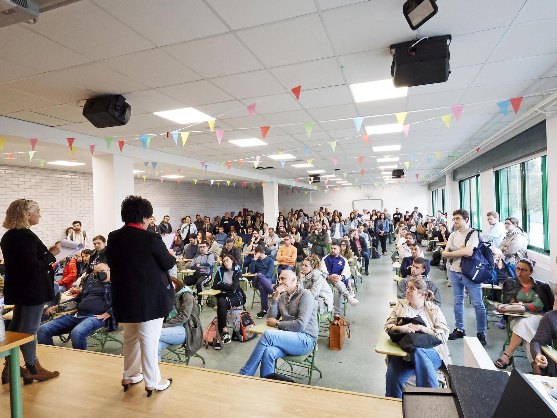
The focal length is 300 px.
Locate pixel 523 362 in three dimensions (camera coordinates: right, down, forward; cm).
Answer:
(257, 161, 300)

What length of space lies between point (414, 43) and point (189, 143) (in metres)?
4.76

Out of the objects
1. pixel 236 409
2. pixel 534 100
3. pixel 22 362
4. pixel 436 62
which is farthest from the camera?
pixel 534 100

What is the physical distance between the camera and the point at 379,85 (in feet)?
11.0

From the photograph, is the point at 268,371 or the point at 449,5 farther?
the point at 268,371

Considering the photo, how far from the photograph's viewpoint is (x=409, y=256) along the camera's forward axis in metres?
4.88

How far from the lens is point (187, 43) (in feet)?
8.15

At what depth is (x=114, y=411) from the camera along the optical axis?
2.02 m

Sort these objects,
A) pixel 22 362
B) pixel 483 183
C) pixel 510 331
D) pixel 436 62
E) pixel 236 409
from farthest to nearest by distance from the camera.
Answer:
pixel 483 183 → pixel 510 331 → pixel 22 362 → pixel 436 62 → pixel 236 409

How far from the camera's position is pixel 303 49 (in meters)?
2.55

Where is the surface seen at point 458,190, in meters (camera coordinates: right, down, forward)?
(6.77, -0.70, 10.90)

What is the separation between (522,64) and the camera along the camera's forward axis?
2882 mm

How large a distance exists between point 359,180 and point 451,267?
1172 centimetres

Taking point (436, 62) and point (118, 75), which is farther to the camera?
point (118, 75)

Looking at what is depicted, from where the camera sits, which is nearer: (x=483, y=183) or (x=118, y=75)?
(x=118, y=75)

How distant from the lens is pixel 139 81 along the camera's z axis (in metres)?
3.20

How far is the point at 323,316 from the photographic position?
367 cm

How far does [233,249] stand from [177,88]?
2.67m

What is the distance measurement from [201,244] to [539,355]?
194 inches

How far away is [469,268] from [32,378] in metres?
4.36

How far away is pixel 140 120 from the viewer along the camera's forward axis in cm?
451

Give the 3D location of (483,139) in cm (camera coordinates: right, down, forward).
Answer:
(460, -156, 649)

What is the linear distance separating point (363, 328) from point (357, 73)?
10.8 feet
